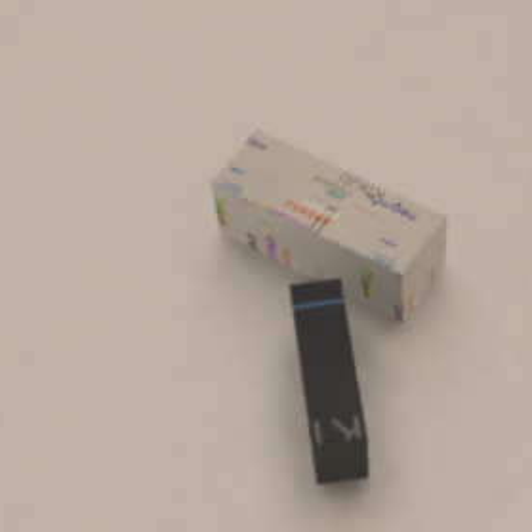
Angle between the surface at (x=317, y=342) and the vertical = 90°
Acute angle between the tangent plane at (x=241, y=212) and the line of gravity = 0°
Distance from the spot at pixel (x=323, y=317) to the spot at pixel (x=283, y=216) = 0.05 metres
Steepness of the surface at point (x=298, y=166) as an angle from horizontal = 0°
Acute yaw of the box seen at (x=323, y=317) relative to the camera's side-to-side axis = 84°
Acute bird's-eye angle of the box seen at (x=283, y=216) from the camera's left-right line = 35°
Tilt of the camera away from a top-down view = 38°
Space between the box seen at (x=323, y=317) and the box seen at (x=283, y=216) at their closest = 0.01 metres
